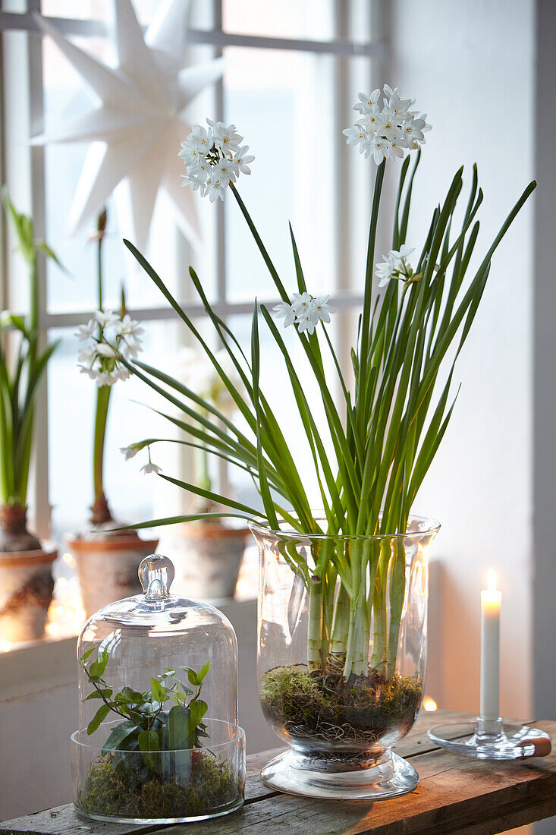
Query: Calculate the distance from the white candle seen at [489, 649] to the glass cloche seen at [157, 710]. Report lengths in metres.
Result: About 0.344 metres.
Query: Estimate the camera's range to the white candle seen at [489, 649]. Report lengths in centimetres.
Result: About 150.6 centimetres.
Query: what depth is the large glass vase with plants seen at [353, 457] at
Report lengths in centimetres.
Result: About 139.9 centimetres.
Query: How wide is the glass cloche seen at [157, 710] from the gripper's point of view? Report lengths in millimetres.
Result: About 136 millimetres.
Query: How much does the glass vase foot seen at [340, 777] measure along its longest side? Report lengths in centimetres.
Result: About 13.8 centimetres.
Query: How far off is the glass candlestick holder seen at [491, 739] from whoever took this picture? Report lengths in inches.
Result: About 60.4 inches.
